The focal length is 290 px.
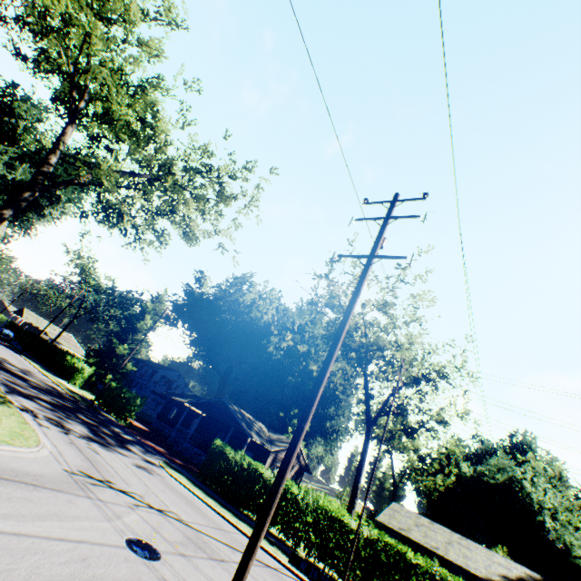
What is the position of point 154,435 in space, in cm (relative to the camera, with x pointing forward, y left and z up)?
(3356, 1568, -1673)

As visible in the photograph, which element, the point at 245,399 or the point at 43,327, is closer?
the point at 245,399

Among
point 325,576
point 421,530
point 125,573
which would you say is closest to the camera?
point 325,576

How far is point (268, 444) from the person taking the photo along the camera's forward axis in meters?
32.2

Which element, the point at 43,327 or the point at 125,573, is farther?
the point at 43,327

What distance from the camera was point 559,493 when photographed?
157ft

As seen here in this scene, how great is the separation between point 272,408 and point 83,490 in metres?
53.4

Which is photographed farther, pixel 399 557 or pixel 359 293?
pixel 399 557

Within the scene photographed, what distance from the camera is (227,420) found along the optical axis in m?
31.8

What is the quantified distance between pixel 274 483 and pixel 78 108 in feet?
64.5

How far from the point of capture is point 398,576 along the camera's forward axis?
15180 mm

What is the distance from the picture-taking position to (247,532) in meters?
14.9

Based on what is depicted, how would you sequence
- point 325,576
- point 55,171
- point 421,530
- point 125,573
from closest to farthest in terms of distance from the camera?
point 325,576
point 125,573
point 421,530
point 55,171

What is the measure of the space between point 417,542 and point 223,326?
4531cm

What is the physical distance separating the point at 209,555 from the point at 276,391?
45722mm

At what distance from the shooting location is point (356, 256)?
8516 millimetres

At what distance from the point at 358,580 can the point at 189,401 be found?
25.8 meters

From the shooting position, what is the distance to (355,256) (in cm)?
853

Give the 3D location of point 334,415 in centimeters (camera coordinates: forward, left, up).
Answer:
(6259, -949, -2690)

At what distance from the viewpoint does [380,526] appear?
5038 cm

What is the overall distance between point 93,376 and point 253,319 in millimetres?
31364

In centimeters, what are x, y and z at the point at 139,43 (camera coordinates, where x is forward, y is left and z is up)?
(1316, 685, 1121)

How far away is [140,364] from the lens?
6538 cm
